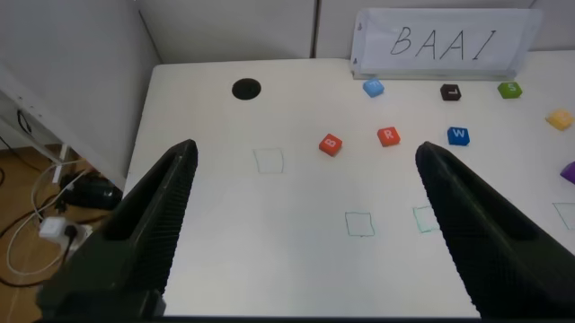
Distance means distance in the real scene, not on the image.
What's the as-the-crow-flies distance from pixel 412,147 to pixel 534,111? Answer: Approx. 269 millimetres.
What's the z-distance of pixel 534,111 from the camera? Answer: Approx. 558 millimetres.
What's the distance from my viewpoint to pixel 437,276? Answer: Approx. 411 millimetres.
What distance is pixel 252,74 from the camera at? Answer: Approx. 608 millimetres.
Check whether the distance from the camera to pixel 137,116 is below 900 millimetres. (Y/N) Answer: Y.
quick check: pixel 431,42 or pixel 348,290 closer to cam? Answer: Pixel 348,290.
